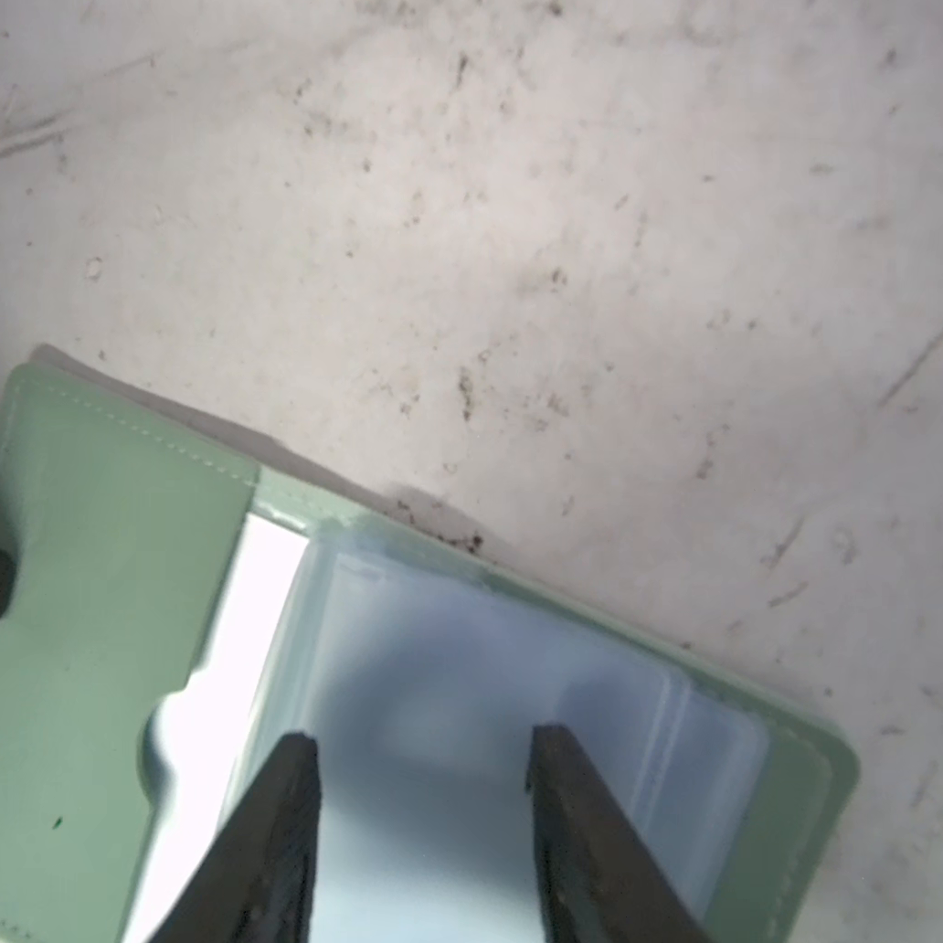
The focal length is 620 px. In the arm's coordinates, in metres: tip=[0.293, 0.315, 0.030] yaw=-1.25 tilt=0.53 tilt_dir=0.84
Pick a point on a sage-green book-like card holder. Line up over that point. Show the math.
Sage-green book-like card holder: pixel (11, 824)
Spot straight below the gripper: (436, 735)
Offset right in the picture ≈ -0.093 m
Offset up in the picture ≈ -0.032 m
Picture right, in the arm's axes = (cos(yaw), sin(yaw)) = (cos(-1.25), sin(-1.25)) = (0.315, -0.949)
Picture up, in the arm's axes = (-sin(yaw), cos(yaw)) = (0.949, 0.315)
Move = offset right × picture right + offset up × picture up = -0.093 × (0.315, -0.949) + (-0.032) × (0.949, 0.315) = (-0.060, 0.078) m
Target = tip + move = (0.293, 0.315) + (-0.060, 0.078) = (0.233, 0.393) m
Distance to move = √((-0.060)² + 0.078²) = 0.098 m
Already lined up (within 0.02 m)? 0.098 ≥ 0.02, so no
